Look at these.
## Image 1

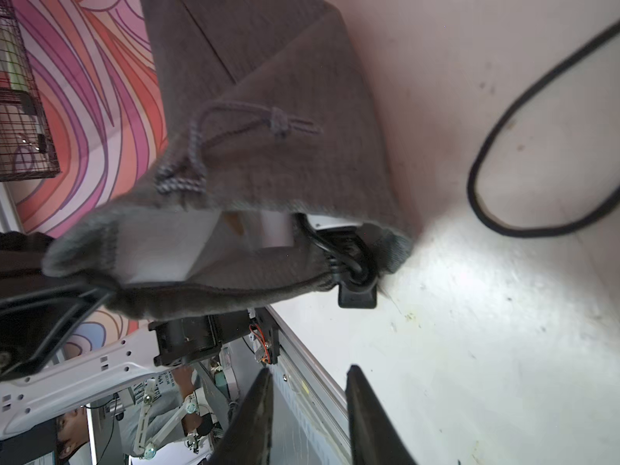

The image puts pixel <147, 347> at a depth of 38.0 centimeters.
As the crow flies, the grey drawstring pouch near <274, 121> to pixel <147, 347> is 40.4 centimeters.
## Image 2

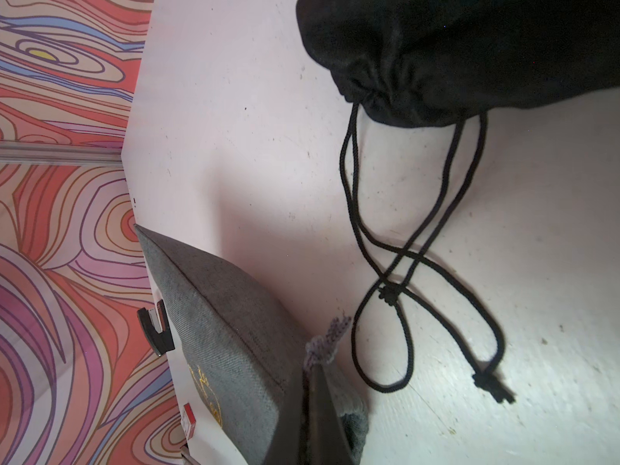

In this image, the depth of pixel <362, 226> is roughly 17.8 centimeters.
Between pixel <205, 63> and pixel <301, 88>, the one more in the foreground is pixel <301, 88>.
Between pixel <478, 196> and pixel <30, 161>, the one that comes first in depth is pixel <478, 196>.
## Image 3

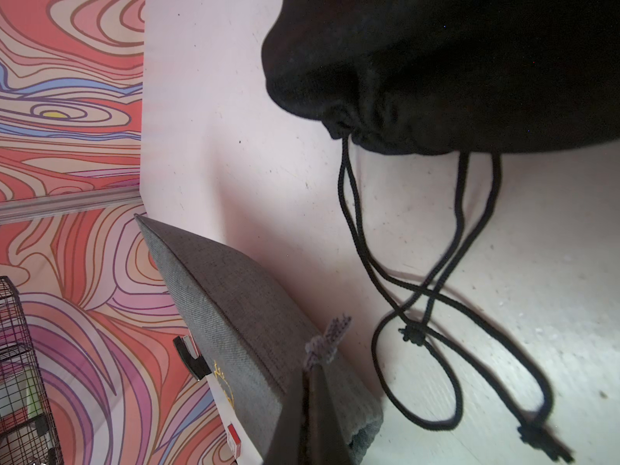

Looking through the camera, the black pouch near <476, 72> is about 6.7 centimeters away.
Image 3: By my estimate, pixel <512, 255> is 10.9 centimeters from the camera.
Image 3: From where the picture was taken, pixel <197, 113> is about 31.5 centimeters away.
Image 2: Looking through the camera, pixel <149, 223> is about 57.4 centimeters away.
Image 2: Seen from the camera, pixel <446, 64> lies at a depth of 9.0 centimeters.
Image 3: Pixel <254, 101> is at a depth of 22.2 centimeters.
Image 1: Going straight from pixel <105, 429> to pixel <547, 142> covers 113.2 centimeters.
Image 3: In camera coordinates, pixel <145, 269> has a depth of 71.4 centimeters.
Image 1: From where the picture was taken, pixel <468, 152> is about 12.2 centimeters away.
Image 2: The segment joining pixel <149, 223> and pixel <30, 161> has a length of 34.7 centimeters.
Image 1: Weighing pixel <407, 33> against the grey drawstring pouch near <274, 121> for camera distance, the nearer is the grey drawstring pouch near <274, 121>.
